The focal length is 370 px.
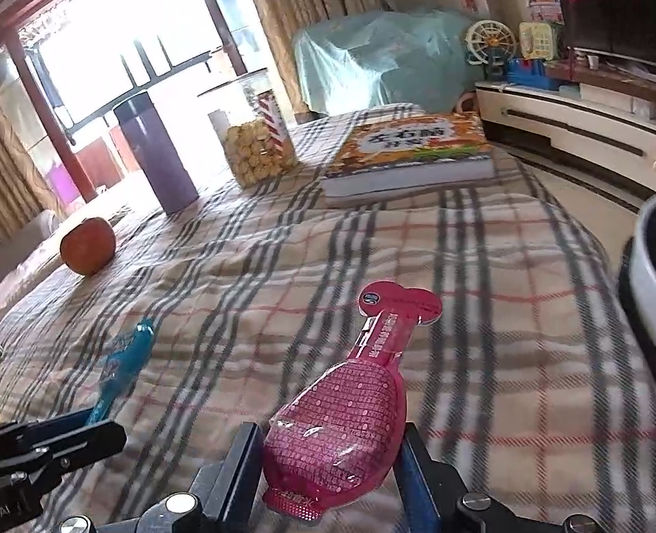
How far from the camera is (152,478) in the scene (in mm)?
162

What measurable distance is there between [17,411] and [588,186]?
65.92 inches

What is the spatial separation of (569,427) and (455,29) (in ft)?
6.548

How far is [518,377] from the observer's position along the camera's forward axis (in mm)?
146

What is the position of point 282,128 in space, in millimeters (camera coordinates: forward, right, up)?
(475, -59, 187)

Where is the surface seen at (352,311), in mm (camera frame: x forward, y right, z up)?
(215, 14, -26)

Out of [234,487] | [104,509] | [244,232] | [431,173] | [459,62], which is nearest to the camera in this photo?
[234,487]

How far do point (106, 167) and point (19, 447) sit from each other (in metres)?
3.923

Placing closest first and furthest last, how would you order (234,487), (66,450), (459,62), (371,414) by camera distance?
(234,487), (371,414), (66,450), (459,62)

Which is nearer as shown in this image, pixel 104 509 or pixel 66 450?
pixel 66 450

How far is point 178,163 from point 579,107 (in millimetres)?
1390

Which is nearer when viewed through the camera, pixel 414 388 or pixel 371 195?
pixel 414 388

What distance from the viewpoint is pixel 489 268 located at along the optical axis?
0.642ft

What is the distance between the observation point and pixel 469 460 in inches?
4.91

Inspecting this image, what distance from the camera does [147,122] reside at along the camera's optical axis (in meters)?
0.475

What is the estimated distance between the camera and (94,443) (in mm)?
140

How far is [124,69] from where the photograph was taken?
303.8cm

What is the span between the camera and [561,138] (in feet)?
4.142

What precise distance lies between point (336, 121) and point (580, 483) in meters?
0.656

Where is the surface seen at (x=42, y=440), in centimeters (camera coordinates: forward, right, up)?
(14.9, -16.5, -9.0)

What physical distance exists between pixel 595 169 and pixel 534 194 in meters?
1.307

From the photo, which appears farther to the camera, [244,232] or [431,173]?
[244,232]

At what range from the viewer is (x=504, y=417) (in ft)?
0.447
